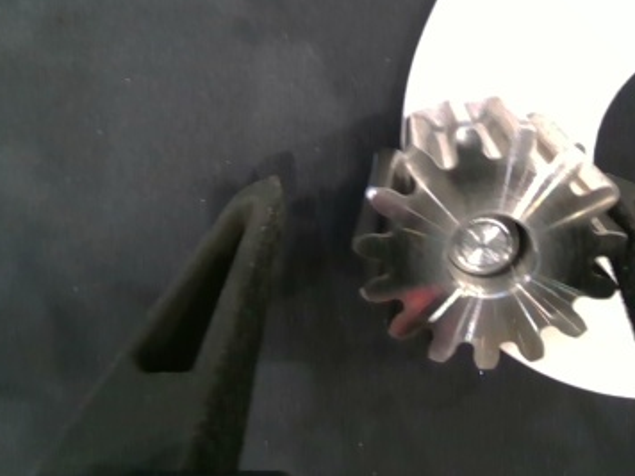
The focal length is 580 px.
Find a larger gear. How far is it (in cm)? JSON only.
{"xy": [482, 246], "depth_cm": 10.6}
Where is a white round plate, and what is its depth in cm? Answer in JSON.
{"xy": [521, 6], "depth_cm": 12.2}
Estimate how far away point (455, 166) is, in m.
0.100
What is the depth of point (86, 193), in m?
0.148
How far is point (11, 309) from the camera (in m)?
0.162
